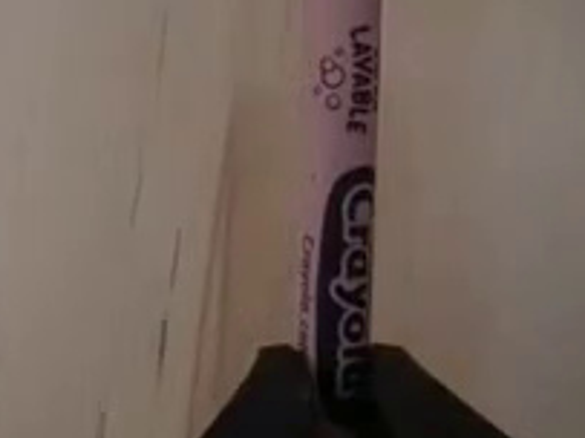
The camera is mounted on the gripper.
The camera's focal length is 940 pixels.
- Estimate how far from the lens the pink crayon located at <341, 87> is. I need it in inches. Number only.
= 3.8
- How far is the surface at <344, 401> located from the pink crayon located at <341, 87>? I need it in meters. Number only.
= 0.032
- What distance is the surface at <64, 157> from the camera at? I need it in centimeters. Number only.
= 17.2
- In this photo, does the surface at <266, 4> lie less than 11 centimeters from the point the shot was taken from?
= No.
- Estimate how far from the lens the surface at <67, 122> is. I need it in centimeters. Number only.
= 17.3
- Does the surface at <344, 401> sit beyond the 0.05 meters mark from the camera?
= Yes.
